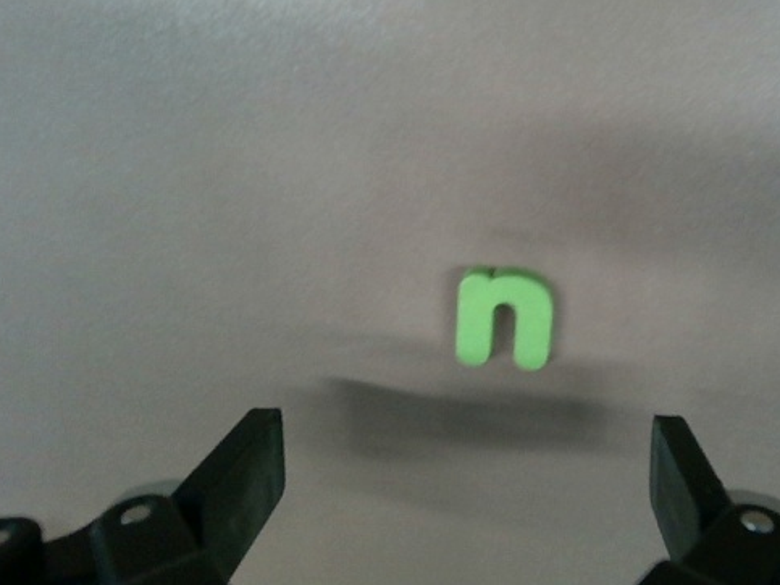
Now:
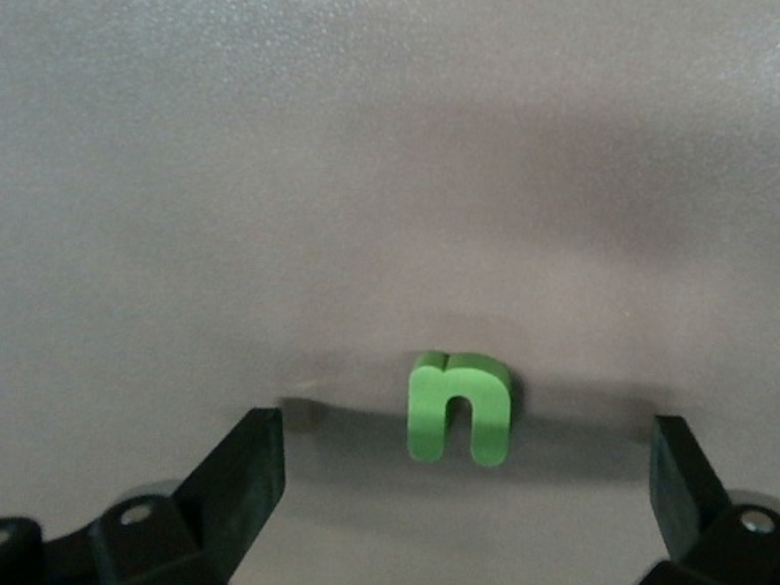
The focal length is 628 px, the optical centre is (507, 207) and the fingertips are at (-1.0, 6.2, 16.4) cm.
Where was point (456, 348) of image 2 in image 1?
[501, 263]
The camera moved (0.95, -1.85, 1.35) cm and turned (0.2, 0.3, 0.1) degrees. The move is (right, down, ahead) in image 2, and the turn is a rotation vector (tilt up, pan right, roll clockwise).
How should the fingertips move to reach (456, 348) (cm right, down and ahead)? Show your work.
In image 1: (501, 263)
Lens distortion: small
Corrected for the turn = (501, 263) rotated by (-0.2, -0.3, -0.1) degrees = (498, 265)
Disparity in y = 265 - 348 = -83 px
Pixels from centre = 265 - 207 = 58 px
Depth = (focal length * move down - pixels from centre * move ahead) / disparity = (628 * (-1.85) - 58 * 1.35) / (-83) = (-1161.8 - 78.3) / (-83) = -1240.1 / (-83) = 14.9 cm
Right of the camera = (x - centre x) * depth / focal length = (456 - 507) * 14.9 / 628 = -1.2 cm
Down from the camera = (y - centre y) * depth / focal length = (348 - 207) * 14.9 / 628 = 3.3 cm
From the fingertips = (right, down, depth) - fingertips = (-1.2, 3.3, 14.9) - (-1.0, 6.2, 16.4) = (-0.2, -2.9, -1.5) cm
Would closing now pinch that exact spot? no
